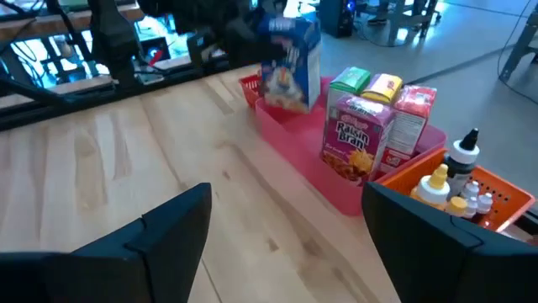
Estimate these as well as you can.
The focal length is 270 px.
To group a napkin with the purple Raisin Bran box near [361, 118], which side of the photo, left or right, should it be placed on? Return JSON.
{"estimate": "right"}

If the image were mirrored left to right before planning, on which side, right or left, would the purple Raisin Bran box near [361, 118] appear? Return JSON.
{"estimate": "left"}

